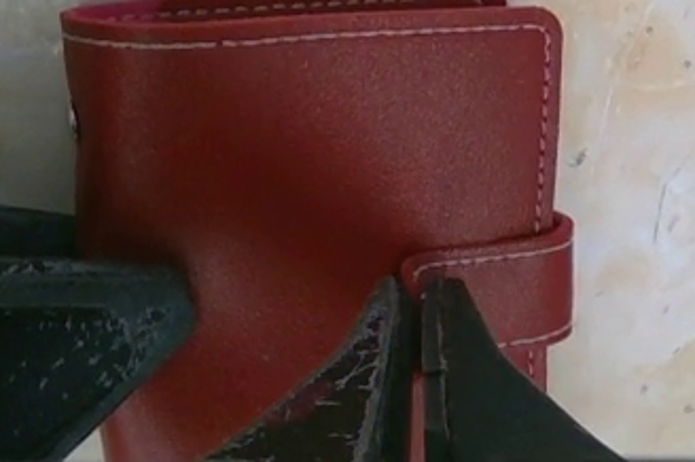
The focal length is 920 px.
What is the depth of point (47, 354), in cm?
12.0
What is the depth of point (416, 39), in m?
0.141
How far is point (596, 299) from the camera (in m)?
0.183
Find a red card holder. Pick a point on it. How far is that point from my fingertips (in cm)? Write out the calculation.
Where the fingertips would meet: at (423, 294), depth: about 14.9 cm
Red card holder: at (318, 123), depth: about 14.0 cm
Ahead = object depth - fingertip depth = 14.0 - 14.9 = -0.9 cm
Right of the fingertips: about -1.6 cm
Down from the fingertips: about -2.7 cm
Total distance = sqrt(ahead^2 + right^2 + down^2) = sqrt((-0.9)^2 + (-1.6)^2 + (-2.7)^2) = 3.3 cm
